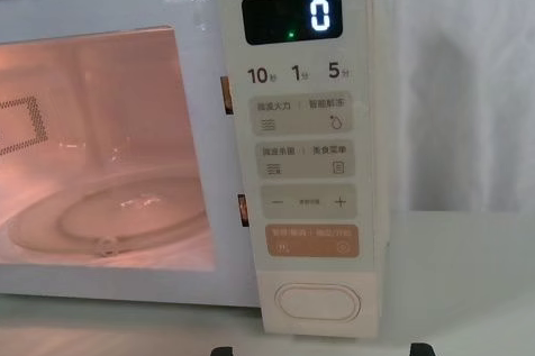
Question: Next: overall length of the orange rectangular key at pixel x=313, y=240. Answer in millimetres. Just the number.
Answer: 58

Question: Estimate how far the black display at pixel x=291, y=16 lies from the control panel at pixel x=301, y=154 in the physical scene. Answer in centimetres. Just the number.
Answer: 7.4

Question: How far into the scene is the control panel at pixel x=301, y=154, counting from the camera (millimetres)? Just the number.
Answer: 256

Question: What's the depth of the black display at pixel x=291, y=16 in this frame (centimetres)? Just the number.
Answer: 22.8

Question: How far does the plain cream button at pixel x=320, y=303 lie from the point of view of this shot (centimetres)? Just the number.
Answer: 29.5

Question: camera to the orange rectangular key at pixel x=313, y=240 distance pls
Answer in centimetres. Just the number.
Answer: 27.8

